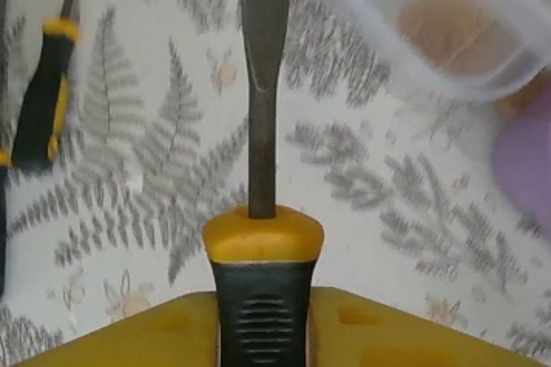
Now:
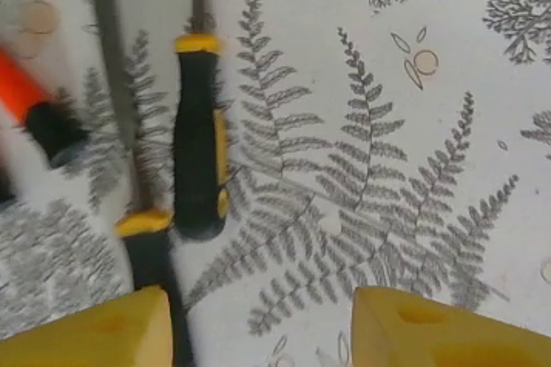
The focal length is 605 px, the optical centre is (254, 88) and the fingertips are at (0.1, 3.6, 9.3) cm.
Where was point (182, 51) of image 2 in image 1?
[47, 34]
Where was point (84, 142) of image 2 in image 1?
out of view
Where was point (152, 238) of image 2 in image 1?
out of view
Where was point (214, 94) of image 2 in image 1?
[66, 71]
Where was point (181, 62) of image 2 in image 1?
[44, 42]
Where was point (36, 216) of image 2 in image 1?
out of view
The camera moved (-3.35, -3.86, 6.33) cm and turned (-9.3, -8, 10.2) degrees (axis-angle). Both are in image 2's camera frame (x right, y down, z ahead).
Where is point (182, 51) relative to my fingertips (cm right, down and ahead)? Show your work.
Match in image 1: (47, 34)
Lens distortion: small
Corrected for the turn = (47, 34) rotated by (9.3, 8, -10.2) degrees = (119, -33)
Disparity in y = -33 - 51 = -84 px
Pixels from centre = -33 - 88 = -121 px
Depth = (focal length · move down - pixels from centre · move ahead) / disparity = (605 · (-3.86) - (-121) · 6.33) / (-84) = (-2335.3 - (-765.93)) / (-84) = -1569.37 / (-84) = 18.7 cm
Right of the camera = (x - centre x) · depth / focal length = (182 - 254) · 18.7 / 605 = -2.2 cm
Down from the camera = (y - centre y) · depth / focal length = (51 - 88) · 18.7 / 605 = -1.1 cm
From the fingertips = (right, down, depth) - fingertips = (-2.2, -1.1, 18.7) - (0.1, 3.6, 9.3) = (-2.3, -4.7, 9.4) cm
Between the fingers? no
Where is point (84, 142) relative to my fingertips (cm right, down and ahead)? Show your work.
Match in image 1: out of view, so can't triangulate
Depth ≈ 19.2 cm
Right of the camera = (x - centre x) · depth / focal length = (84 - 254) · 19.2 / 605 = -5.4 cm
Down from the camera = (y - centre y) · depth / focal length = (142 - 88) · 19.2 / 605 = 1.7 cm
From the fingertips = (right, down, depth) - fingertips = (-5.4, 1.7, 19.2) - (0.1, 3.6, 9.3) = (-5.5, -1.9, 9.9) cm
Between the fingers? no
